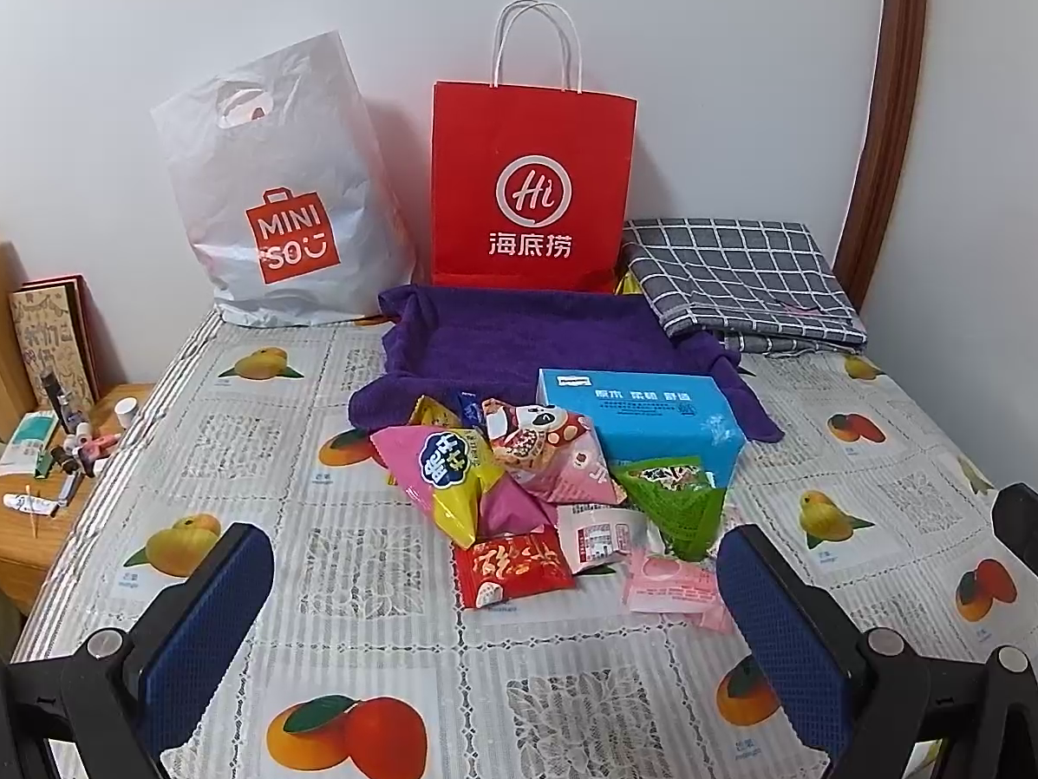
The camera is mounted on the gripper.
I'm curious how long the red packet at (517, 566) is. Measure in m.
0.066
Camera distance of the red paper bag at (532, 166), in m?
0.550
